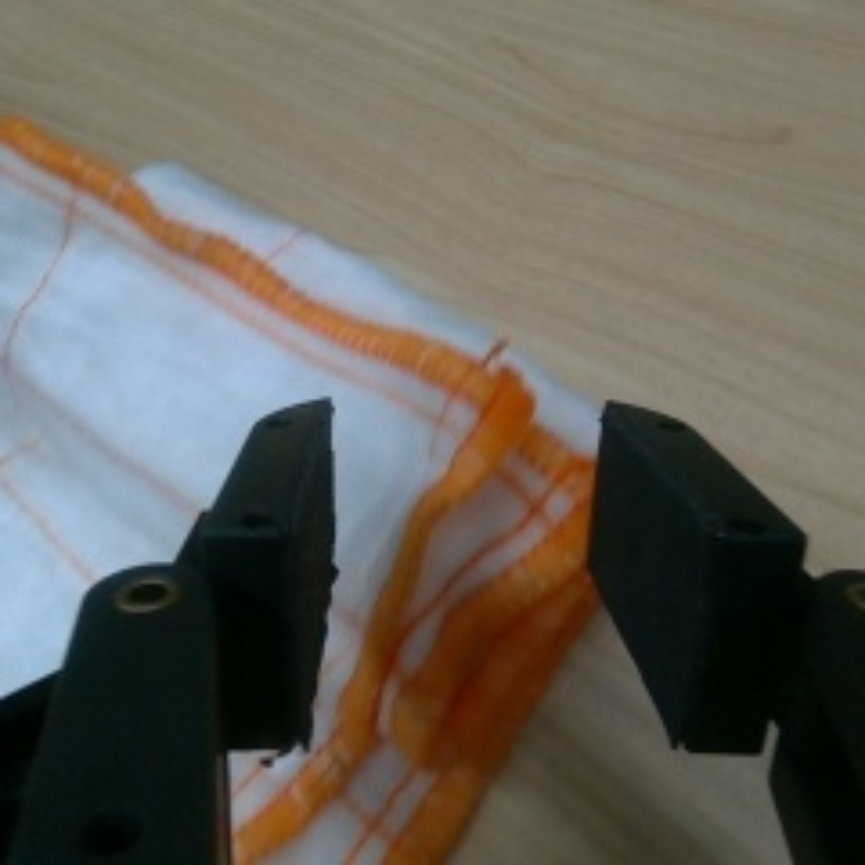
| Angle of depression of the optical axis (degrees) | 56 |
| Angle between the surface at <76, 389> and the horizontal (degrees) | 16 |
